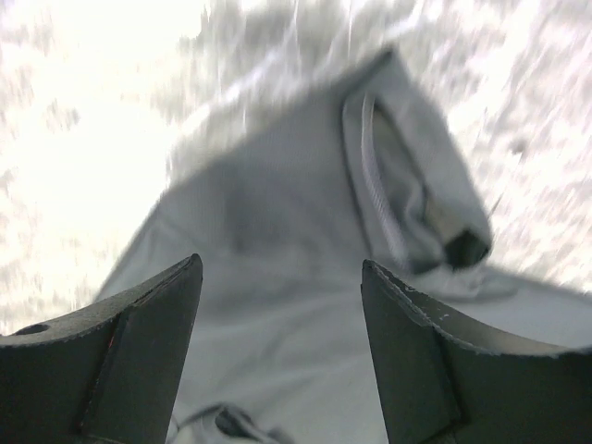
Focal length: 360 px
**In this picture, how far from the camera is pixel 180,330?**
about 0.124 m

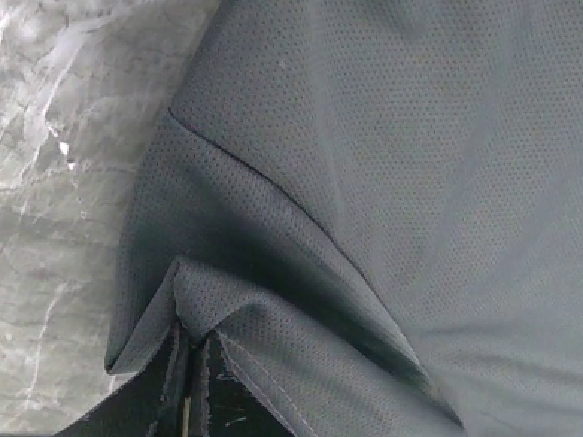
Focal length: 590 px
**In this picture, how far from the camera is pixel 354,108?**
about 0.157 m

